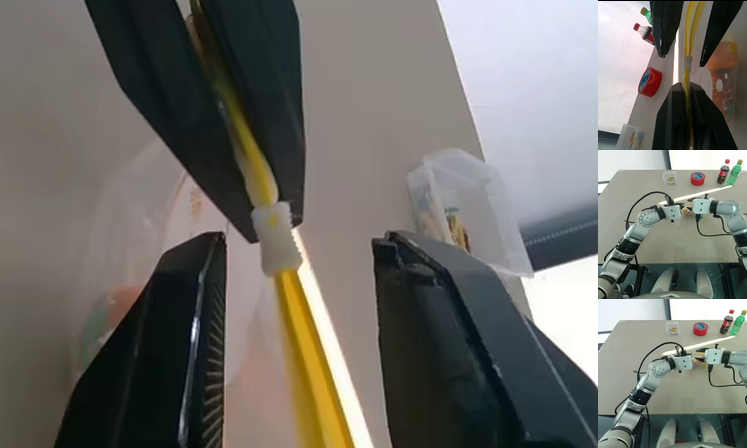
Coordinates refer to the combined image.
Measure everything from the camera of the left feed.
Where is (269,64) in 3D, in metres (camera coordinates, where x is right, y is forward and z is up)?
(-0.005, 0.105, 0.028)

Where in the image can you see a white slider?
(272, 229)

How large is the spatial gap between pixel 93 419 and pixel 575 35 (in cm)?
100.6

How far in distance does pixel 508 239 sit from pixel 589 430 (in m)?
0.51

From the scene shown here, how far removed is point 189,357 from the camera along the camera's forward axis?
67 millimetres

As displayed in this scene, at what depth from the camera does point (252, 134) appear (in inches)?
4.30

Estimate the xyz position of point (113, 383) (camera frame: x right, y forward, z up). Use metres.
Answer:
(-0.020, 0.065, -0.017)

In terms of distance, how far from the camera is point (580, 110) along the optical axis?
91.5 cm

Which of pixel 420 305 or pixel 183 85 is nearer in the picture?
pixel 420 305

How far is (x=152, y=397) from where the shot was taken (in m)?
0.06

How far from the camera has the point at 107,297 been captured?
0.744 ft

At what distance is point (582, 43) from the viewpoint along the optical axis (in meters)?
0.91

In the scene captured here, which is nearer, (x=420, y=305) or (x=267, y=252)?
(x=420, y=305)

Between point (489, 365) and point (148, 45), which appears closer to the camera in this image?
point (489, 365)

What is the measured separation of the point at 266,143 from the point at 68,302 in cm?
13.8

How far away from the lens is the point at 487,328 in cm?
6.8

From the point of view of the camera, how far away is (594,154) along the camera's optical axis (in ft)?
2.97

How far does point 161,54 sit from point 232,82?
0.045 feet
